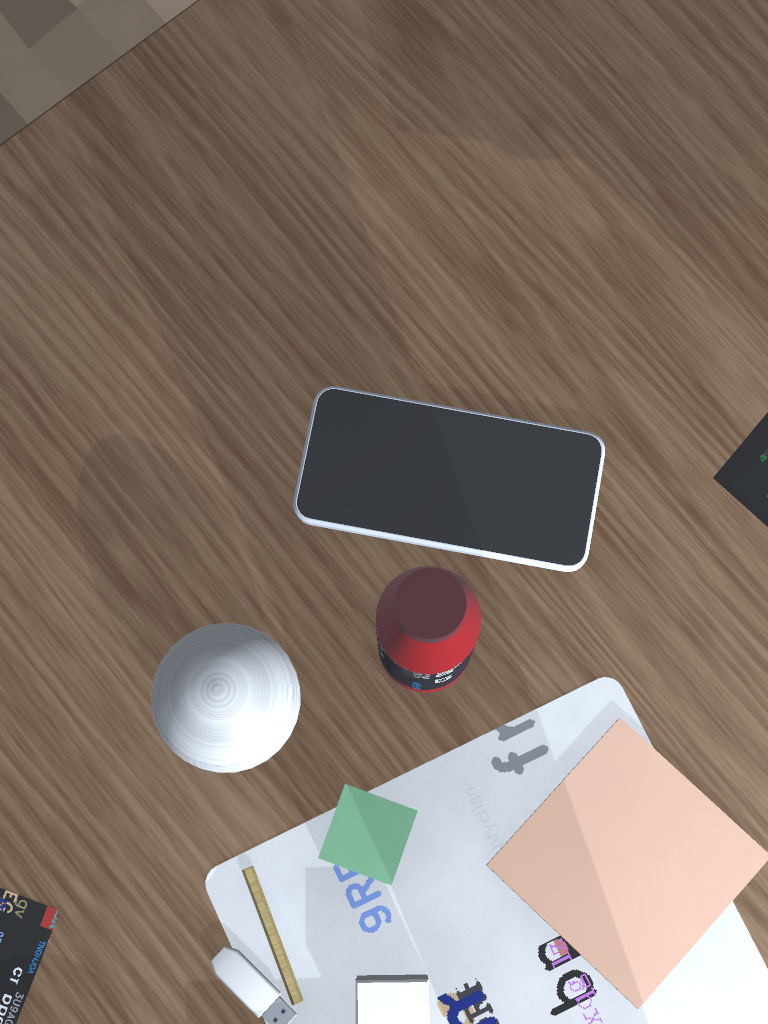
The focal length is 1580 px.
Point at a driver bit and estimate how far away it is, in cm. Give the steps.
Location: (272, 935)
Endpoints: (247, 868), (297, 1002)
Size in the image = sqrt((297 - 247)^2 + (1002 - 868)^2) = 143 px
Actual size: about 6.7 cm
Distance = focal length * actual size / size in the image = 1580 * 6.7 / 143 = 74.0 cm
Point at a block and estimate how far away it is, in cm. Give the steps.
Location: (368, 834)
Endpoints: (355, 871), (381, 797)
Size in the image = sqrt((381 - 355)^2 + (871 - 797)^2) = 78 px
Actual size: about 3.6 cm
Distance = focal length * actual size / size in the image = 1580 * 3.6 / 78 = 72.9 cm
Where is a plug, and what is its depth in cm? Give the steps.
Location: (251, 986)
Endpoints: (241, 1000), (264, 977)
Size in the image = sqrt((264 - 241)^2 + (1000 - 977)^2) = 33 px
Actual size: about 1.5 cm
Distance = focal length * actual size / size in the image = 1580 * 1.5 / 33 = 71.8 cm
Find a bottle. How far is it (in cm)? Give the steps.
Location: (427, 628)
Endpoints: (376, 629), (479, 629)
Size in the image = 479 - 376 = 103 px
Actual size: about 4.5 cm
Distance = focal length * actual size / size in the image = 1580 * 4.5 / 103 = 69.0 cm
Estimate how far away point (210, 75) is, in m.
0.857
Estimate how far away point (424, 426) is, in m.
0.806
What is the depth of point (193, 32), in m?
0.863
